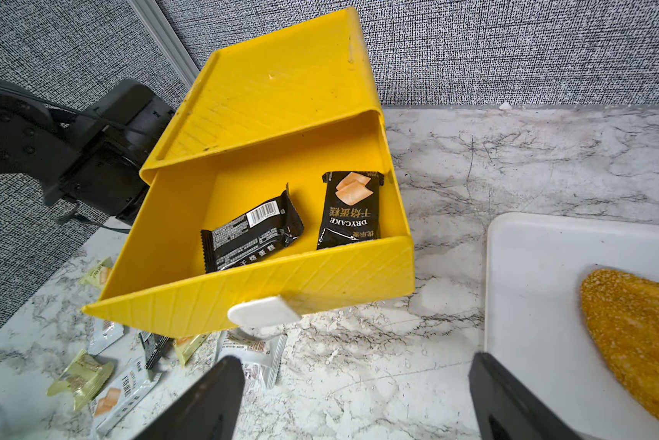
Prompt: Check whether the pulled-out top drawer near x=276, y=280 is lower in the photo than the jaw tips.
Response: no

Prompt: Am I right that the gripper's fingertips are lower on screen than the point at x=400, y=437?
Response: no

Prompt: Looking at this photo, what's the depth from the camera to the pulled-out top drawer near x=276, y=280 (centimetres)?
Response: 14.0

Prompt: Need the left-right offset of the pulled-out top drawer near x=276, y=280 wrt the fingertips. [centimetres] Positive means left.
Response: 4.4

